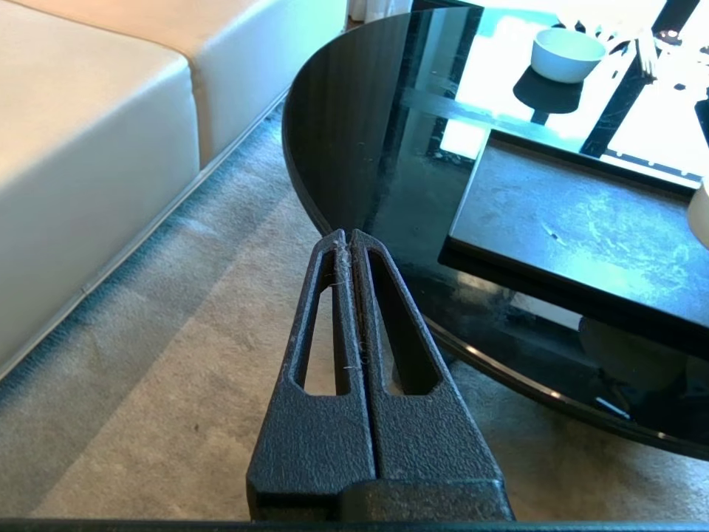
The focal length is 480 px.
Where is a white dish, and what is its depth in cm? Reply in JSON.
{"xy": [567, 54], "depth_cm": 81.9}
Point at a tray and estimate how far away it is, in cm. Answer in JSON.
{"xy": [570, 231], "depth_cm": 54.6}
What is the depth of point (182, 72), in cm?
86.1
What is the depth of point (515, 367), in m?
0.429
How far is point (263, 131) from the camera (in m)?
1.435
